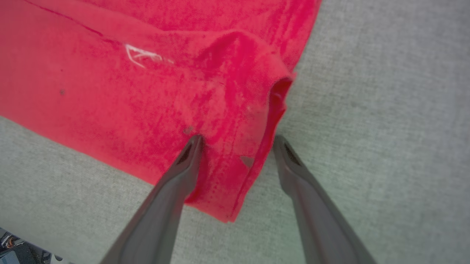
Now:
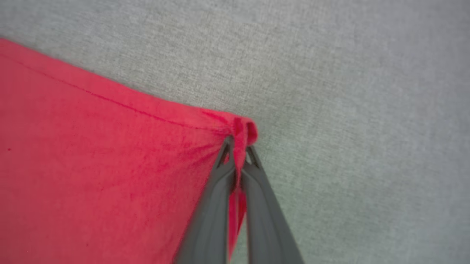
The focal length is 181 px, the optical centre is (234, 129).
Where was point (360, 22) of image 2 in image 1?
out of view
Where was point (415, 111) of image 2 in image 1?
out of view
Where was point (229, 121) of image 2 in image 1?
moved
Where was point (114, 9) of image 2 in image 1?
out of view
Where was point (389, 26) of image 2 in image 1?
out of view
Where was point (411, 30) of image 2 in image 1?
out of view
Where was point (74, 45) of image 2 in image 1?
out of view
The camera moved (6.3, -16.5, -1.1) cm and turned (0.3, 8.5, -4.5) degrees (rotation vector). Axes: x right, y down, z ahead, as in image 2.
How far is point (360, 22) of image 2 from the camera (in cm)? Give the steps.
In image 1: out of view, so can't triangulate
Estimated depth ≈ 12.3 cm
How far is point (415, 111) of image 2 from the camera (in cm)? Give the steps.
In image 1: out of view, so can't triangulate
Estimated depth ≈ 12.4 cm
